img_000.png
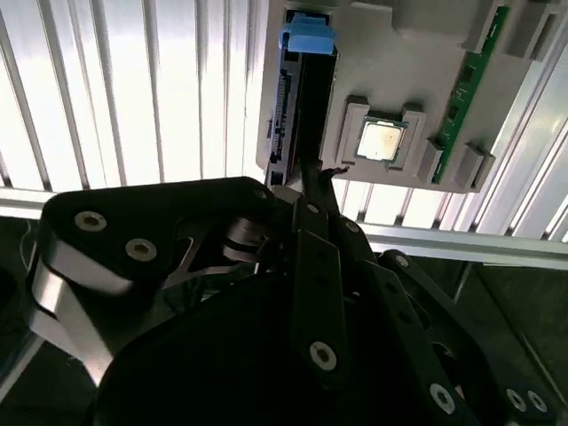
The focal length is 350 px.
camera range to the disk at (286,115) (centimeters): 14.9
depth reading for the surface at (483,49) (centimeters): 24.8
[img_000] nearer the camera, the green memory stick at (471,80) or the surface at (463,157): green memory stick at (471,80)
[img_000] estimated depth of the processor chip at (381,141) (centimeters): 29.4
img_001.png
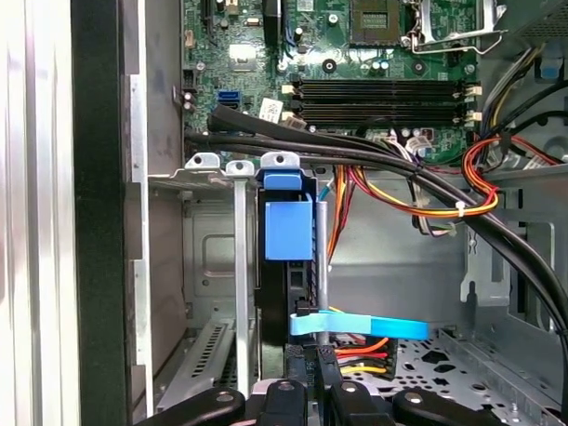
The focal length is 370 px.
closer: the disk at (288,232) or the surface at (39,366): disk at (288,232)
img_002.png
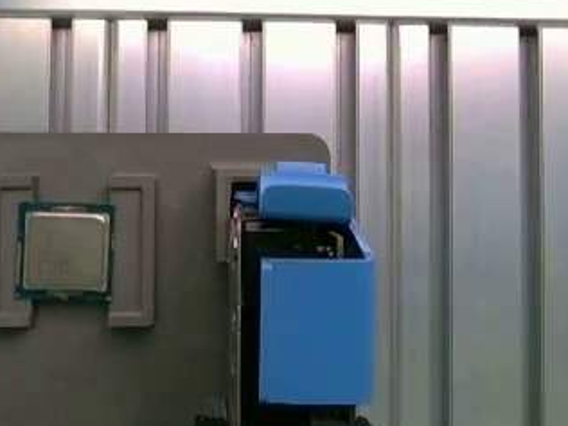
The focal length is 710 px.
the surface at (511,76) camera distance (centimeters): 30.5
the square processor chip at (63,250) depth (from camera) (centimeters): 27.0
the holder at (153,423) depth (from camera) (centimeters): 29.0
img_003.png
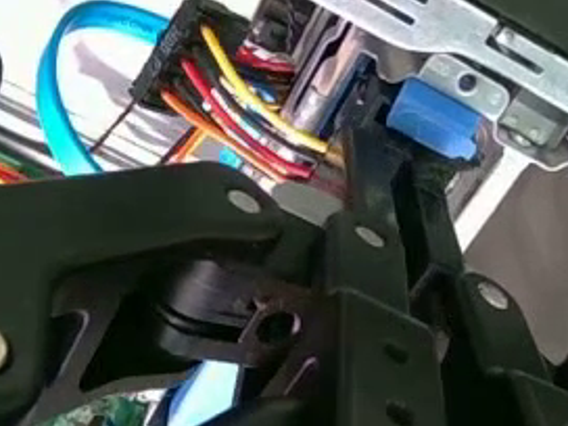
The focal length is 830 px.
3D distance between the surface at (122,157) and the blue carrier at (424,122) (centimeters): 20.7
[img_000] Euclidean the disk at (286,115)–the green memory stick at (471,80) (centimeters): 18.5
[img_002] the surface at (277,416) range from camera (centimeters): 13.6
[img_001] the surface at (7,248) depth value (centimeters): 31.7
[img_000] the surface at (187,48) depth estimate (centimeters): 27.6
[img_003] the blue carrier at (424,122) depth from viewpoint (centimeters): 15.1
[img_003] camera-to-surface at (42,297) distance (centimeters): 8.1
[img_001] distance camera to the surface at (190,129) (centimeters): 29.9
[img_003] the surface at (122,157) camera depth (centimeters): 33.7
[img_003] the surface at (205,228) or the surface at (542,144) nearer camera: surface at (205,228)
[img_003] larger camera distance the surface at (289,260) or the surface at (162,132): surface at (162,132)
